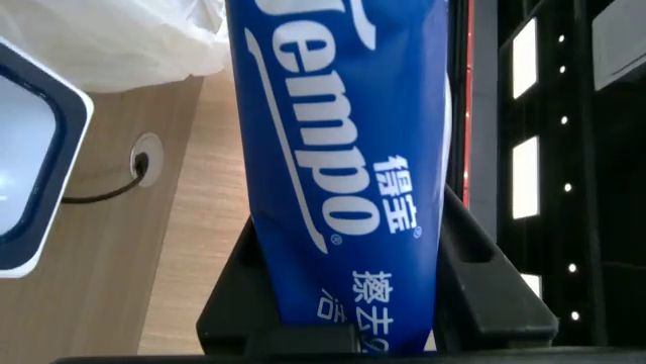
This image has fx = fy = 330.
Is point (182, 343) less than 30 inches from the camera?
yes
how far away is point (153, 309) from the camera in this shot
[inches] No need to be exact.
14 inches
depth of point (462, 248) relative to point (316, 341), how much more
[inches] No need to be exact.
1 inch
which one is more distant point (473, 243) or point (188, 217)
point (188, 217)
depth of point (230, 97)
[inches] No need to be exact.
18 inches
